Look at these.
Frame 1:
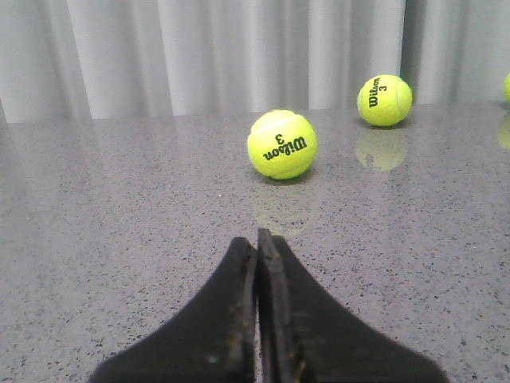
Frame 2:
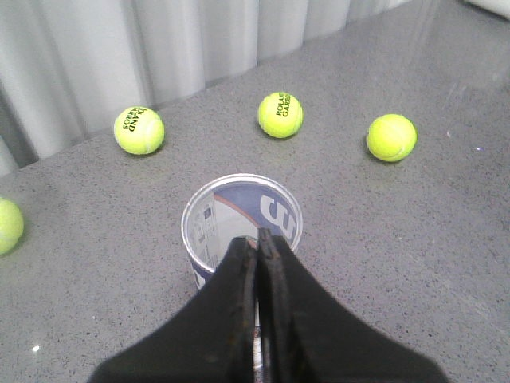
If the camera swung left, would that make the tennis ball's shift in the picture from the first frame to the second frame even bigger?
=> no
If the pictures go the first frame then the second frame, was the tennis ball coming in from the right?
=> yes
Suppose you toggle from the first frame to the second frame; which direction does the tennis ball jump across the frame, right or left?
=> left
